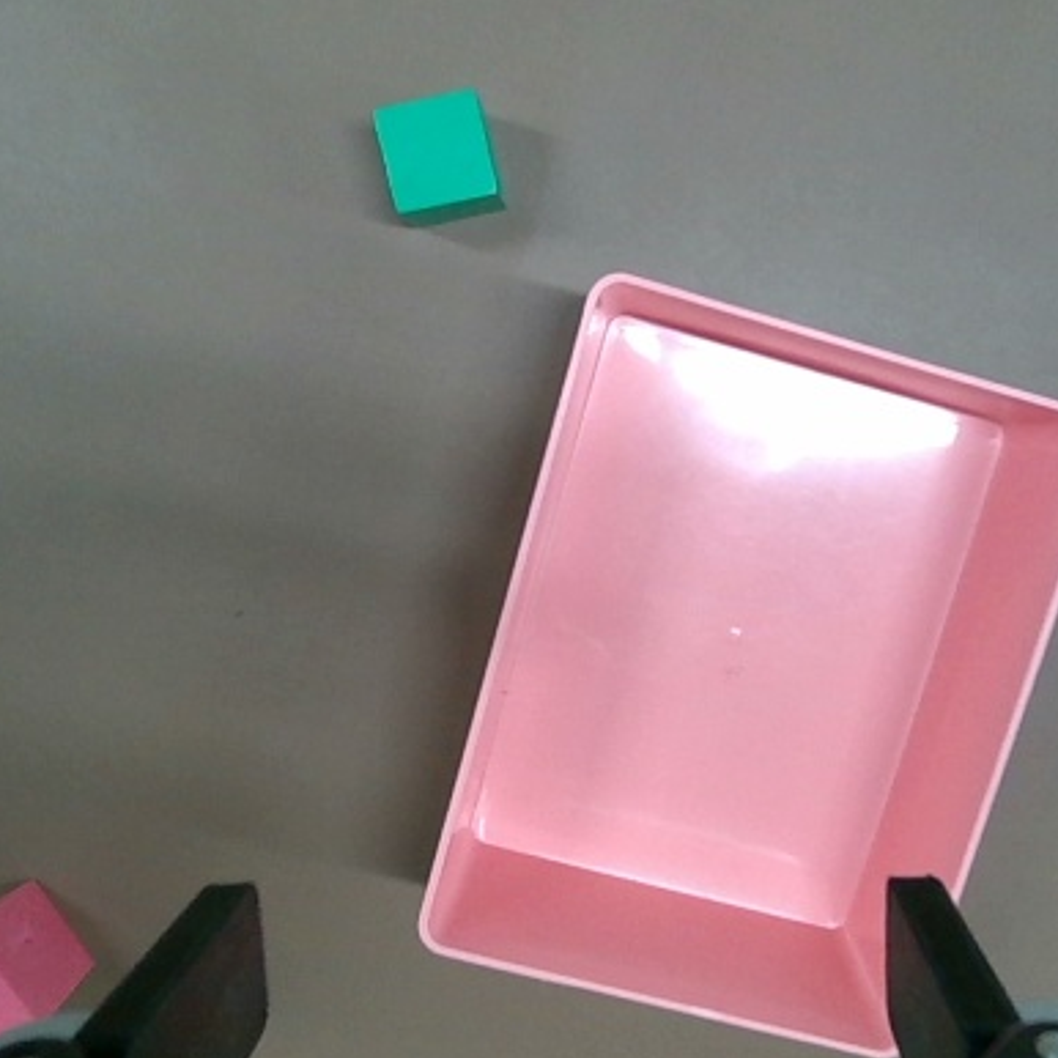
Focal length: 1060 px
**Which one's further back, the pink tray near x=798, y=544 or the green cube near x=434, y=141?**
It's the pink tray.

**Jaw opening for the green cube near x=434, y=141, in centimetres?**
Looks like 4.8 centimetres.

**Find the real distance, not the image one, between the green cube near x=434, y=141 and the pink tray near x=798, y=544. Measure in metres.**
They're about 0.273 metres apart.

